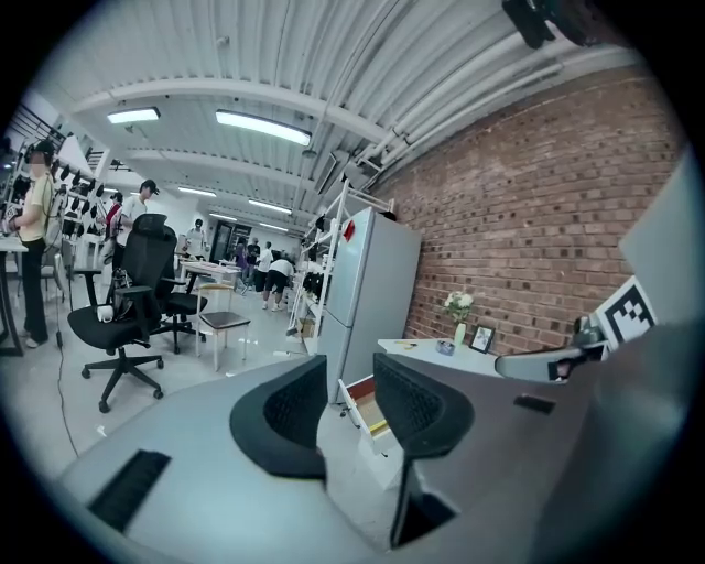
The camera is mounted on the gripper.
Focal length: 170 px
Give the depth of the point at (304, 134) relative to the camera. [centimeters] Somewhere near 150.3 centimeters.
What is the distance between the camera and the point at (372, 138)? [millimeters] 1603 millimeters, roughly.
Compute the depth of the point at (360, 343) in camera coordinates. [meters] It's 1.150 meters away.
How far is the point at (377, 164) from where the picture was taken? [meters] Somewhere near 1.929 meters.
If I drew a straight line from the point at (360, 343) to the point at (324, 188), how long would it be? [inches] I get 113.1 inches.
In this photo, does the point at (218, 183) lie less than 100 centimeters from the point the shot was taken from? no
